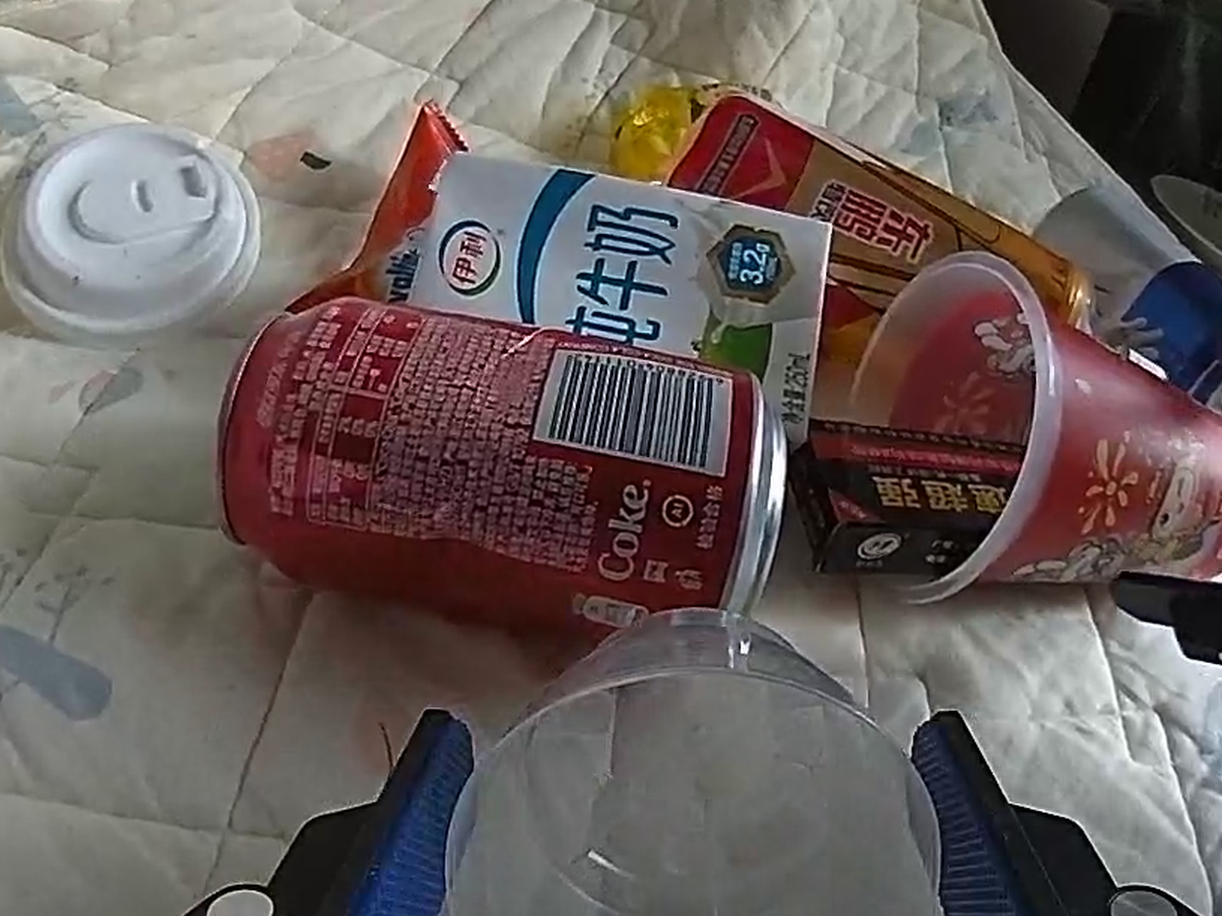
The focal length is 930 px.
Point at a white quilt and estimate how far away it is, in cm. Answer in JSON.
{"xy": [114, 720], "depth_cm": 16.5}
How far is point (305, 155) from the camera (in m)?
0.321
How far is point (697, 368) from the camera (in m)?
0.190
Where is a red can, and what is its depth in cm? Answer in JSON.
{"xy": [480, 469], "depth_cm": 16.8}
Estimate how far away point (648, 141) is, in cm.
37.1
